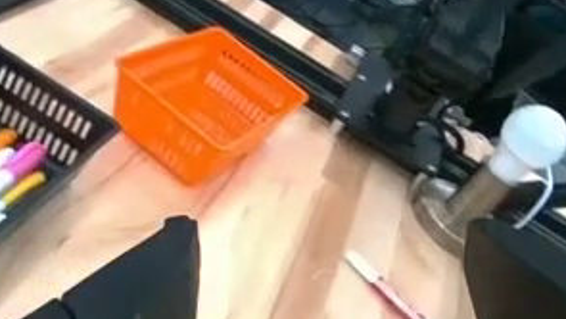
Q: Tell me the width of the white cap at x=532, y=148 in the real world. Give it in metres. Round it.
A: Approx. 0.06 metres.
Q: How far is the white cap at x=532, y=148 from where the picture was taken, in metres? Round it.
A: Approx. 0.55 metres.
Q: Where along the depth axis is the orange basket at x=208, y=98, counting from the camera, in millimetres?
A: Approx. 585 millimetres.
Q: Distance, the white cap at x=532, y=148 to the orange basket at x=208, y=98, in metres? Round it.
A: Approx. 0.30 metres.
